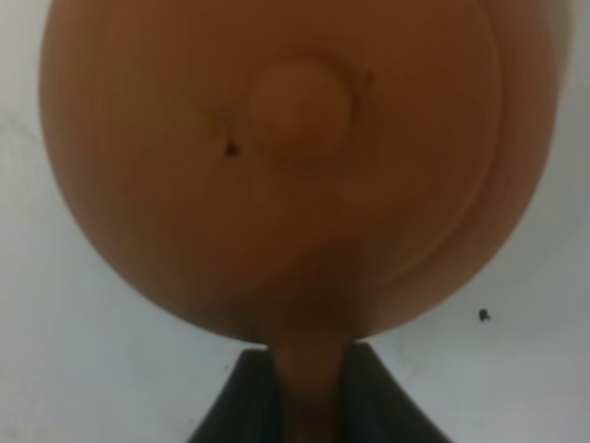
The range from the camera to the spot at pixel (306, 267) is 5.6 inches.
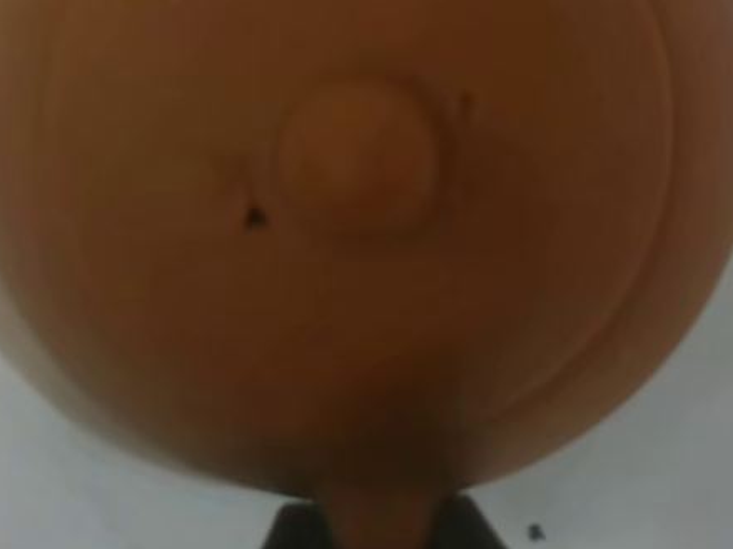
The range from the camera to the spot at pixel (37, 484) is 6.8 inches.
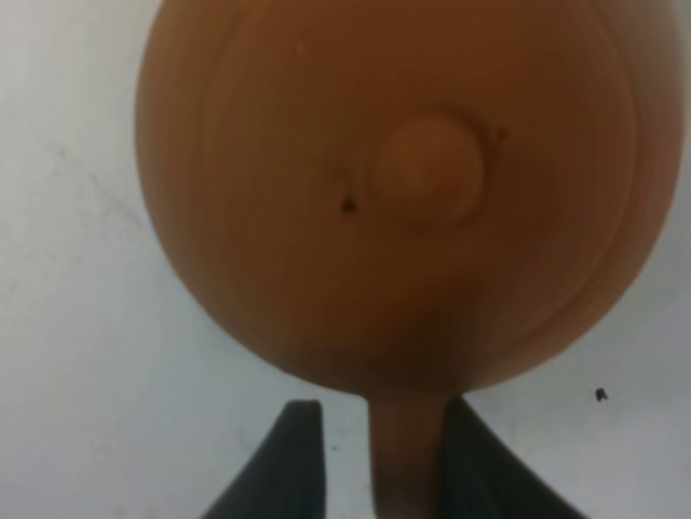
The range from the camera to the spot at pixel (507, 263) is 5.0 inches.
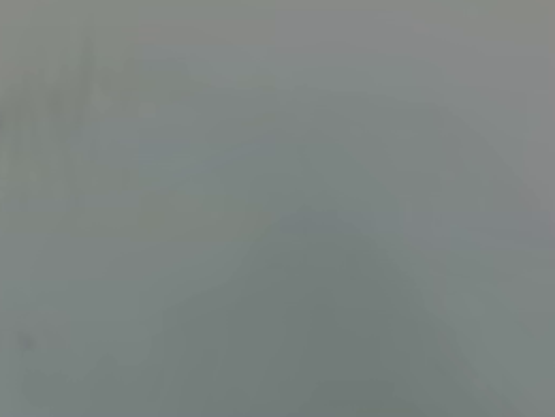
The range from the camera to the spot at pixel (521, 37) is 20.4 inches.
